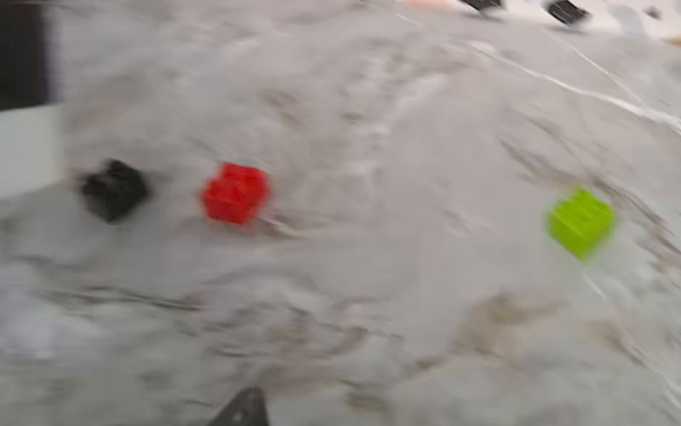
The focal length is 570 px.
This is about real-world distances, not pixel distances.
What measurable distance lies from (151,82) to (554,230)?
0.40 meters

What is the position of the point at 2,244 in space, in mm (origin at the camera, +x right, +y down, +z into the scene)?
(-211, 11, 457)

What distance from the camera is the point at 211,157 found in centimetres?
48.5

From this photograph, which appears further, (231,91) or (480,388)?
(231,91)

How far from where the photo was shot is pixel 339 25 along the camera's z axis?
0.61 meters

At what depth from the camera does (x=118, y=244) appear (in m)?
0.44

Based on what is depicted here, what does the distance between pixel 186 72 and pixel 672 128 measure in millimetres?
443

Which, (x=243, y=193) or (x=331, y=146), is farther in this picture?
(x=331, y=146)

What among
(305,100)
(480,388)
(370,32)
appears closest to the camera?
(480,388)

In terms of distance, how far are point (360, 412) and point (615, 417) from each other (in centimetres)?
12.7

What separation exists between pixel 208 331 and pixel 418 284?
0.392ft

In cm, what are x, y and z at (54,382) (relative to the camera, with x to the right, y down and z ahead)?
(-14.1, 7.6, 37.1)

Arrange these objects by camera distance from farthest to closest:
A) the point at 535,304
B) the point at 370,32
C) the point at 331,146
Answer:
1. the point at 370,32
2. the point at 331,146
3. the point at 535,304

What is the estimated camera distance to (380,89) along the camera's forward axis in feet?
1.69

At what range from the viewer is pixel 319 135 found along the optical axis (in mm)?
481

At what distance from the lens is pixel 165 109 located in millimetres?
542

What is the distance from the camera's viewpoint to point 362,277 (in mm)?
375

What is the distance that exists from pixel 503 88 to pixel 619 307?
0.23 metres

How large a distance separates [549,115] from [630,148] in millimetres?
73

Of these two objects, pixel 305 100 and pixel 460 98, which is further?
pixel 305 100

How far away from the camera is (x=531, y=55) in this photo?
0.52m

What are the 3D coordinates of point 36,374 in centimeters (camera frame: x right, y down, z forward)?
(-15.2, 7.3, 37.7)

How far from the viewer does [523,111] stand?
1.511ft
